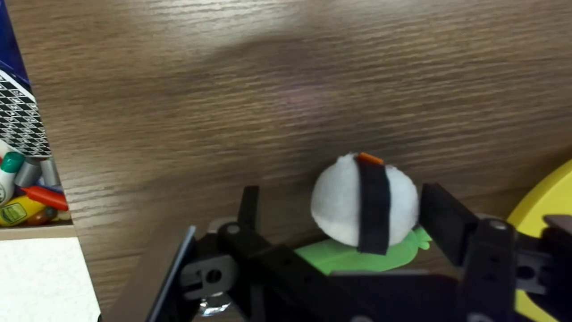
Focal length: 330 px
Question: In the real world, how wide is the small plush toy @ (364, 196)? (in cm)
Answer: 4.9

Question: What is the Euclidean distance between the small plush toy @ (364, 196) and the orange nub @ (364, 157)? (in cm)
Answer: 2.5

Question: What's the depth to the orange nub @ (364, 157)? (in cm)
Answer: 15.9

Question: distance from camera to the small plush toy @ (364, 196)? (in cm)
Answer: 14.2

